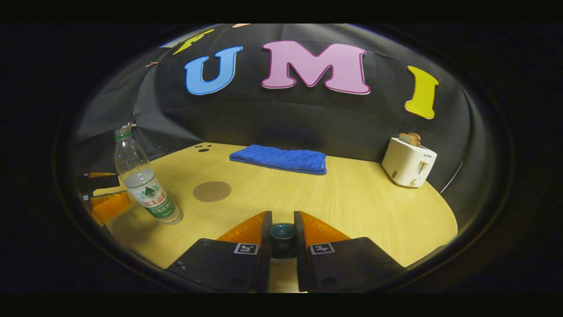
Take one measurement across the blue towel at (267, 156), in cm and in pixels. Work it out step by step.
True size ≈ 32.7 cm
Opposite edges: (234, 152), (325, 164)
Size in the image = √((325 - 234)² + (164 - 152)²) = 92 px
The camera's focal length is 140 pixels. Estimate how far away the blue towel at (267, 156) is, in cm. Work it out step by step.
Distance from the camera = focal length × true size / size in the image = 140 × 32.7 / 92 = 49.8 cm
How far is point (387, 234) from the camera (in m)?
0.180
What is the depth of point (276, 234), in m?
0.102
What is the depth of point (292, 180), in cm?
38.6
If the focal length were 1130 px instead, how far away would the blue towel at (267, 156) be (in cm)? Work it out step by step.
Distance from the camera = focal length × true size / size in the image = 1130 × 32.7 / 92 = 401.6 cm
